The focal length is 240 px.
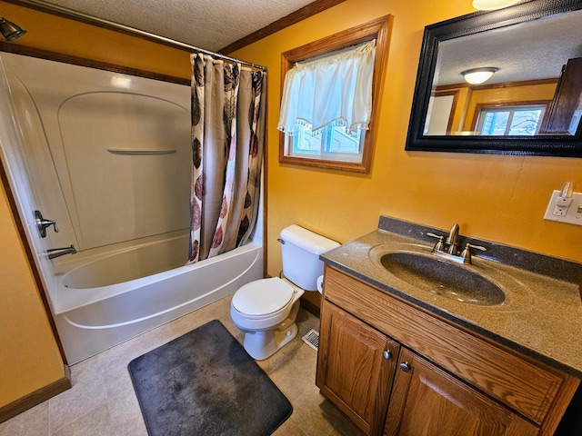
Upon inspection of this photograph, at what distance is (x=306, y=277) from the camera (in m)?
1.64

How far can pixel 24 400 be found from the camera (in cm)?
122

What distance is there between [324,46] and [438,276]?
4.64 ft

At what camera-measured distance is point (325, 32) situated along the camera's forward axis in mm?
1430

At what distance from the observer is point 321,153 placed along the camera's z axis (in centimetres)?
169

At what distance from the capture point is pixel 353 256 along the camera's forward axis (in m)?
1.05

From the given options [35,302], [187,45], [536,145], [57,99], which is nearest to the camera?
[536,145]

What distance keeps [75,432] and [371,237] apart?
172cm

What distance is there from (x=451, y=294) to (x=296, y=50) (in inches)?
65.7

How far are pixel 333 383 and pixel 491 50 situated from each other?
5.27 feet

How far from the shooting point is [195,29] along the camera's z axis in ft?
6.04

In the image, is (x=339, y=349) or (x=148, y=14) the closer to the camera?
(x=339, y=349)

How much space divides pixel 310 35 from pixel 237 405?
2.19m

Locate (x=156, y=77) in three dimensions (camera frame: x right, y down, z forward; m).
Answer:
(-1.14, -1.19, 2.04)

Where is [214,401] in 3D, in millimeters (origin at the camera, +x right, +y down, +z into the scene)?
(-417, 994, 1307)

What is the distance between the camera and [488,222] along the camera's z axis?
105 cm

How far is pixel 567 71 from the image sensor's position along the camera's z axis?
0.84 meters

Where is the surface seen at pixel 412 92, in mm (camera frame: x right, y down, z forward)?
(585, -607, 1161)

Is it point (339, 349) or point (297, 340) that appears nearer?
point (339, 349)

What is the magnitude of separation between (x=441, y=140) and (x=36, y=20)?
255cm

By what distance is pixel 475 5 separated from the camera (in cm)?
93

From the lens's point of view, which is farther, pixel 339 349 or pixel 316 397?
pixel 316 397

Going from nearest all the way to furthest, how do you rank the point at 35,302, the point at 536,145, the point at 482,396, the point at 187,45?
the point at 482,396
the point at 536,145
the point at 35,302
the point at 187,45
